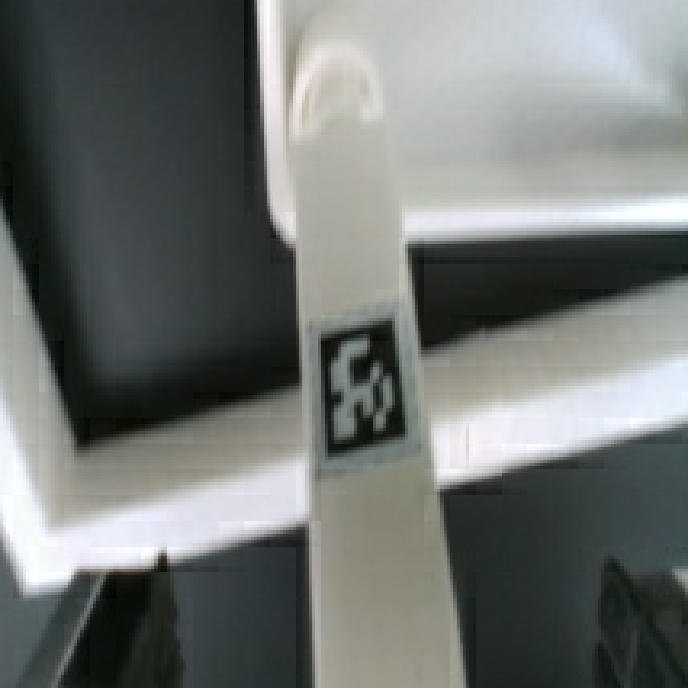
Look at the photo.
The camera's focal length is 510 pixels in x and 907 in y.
So how far away from us is the upright leg seen at x=361, y=335 in this picture? Answer in a sentence. Answer: From the lens, the upright leg seen at x=361, y=335 is about 13.4 cm away.
distance from point x=4, y=262 to the upright leg seen at x=361, y=335? Answer in a sentence. Answer: The 3D distance between point x=4, y=262 and the upright leg seen at x=361, y=335 comes to 16.8 cm.
Could you check if point x=126, y=470 is closer to the camera than 40 cm? Answer: Yes.
How far apart are point x=126, y=470 and point x=329, y=143 in real space, point to point? Answer in a sentence. Answer: The distance separating point x=126, y=470 and point x=329, y=143 is roughly 14.7 cm.
How far back from the lens is point x=4, y=583? Answer in a sentence. Answer: Point x=4, y=583 is at a depth of 28.0 cm.
Give me the direct distance from point x=14, y=355 to point x=184, y=252. Answer in a sentence. Answer: Measured point to point, point x=14, y=355 and point x=184, y=252 are 7.4 cm apart.
How far back is point x=184, y=252 relative to point x=329, y=143, as seen by the camera? Answer in a sentence. Answer: The additional distance from the camera to point x=184, y=252, beyond point x=329, y=143, is 7.0 cm.
